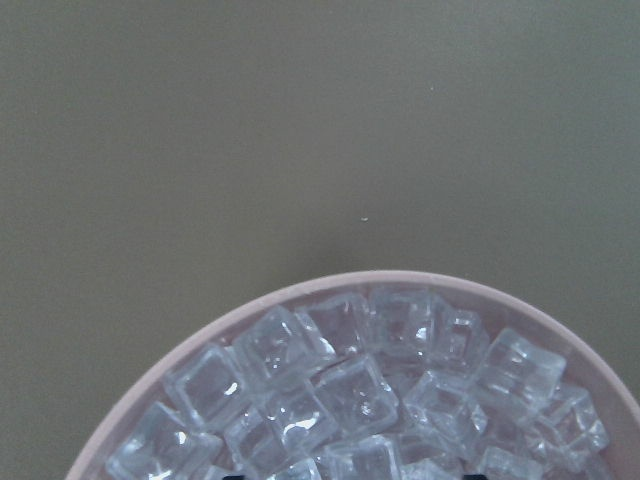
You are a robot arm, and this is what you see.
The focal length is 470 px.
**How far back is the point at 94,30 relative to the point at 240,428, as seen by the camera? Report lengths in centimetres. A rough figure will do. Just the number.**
6

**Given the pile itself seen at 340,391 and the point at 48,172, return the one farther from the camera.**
point at 48,172

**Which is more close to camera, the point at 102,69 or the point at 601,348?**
point at 102,69

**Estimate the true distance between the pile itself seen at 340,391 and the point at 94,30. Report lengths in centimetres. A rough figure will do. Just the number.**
20

